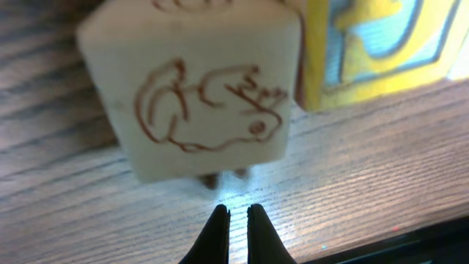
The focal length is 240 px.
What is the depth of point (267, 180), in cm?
10.1
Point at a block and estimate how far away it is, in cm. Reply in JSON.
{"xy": [193, 61], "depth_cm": 3.5}
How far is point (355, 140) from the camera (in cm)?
9.7
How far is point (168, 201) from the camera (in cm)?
9.6
